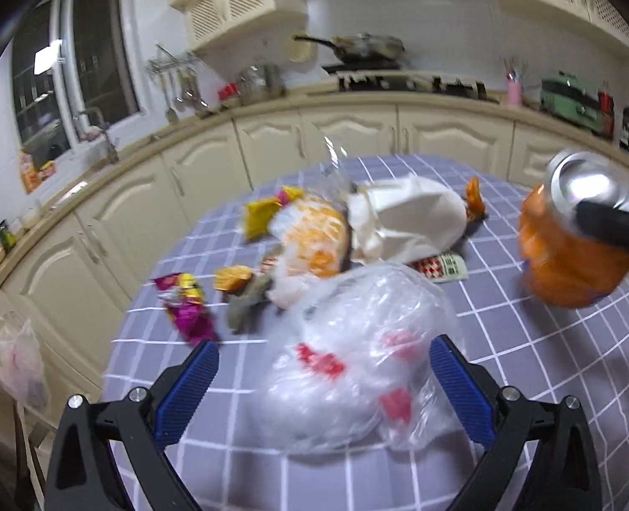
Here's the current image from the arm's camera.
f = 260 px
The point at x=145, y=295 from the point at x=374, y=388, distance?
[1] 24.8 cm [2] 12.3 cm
1

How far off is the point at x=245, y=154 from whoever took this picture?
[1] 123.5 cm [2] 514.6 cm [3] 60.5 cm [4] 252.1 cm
1

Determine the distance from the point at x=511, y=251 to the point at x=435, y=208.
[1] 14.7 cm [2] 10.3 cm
2

